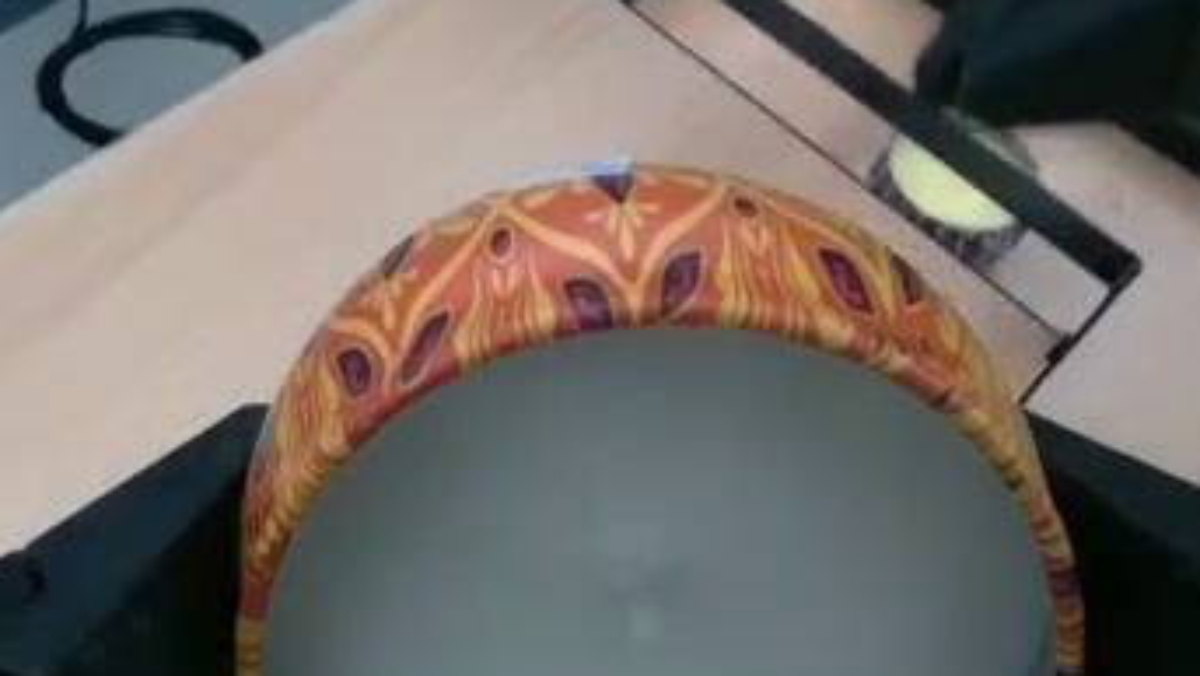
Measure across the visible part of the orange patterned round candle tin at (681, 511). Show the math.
Physical size ≈ 5.7 cm
Edges: (243, 511), (1058, 511)
Size in the image = 1058 - 243 = 815 px
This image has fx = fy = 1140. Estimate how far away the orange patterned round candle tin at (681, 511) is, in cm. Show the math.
Depth = focal length * physical size / size in the image = 1140 * 5.7 / 815 = 8.0 cm
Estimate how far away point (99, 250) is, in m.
0.275
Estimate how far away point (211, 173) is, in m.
0.289
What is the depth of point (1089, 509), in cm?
8.3
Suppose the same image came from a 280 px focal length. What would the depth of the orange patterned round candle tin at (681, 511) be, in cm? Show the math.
Depth = focal length * physical size / size in the image = 280 * 5.7 / 815 = 2.0 cm
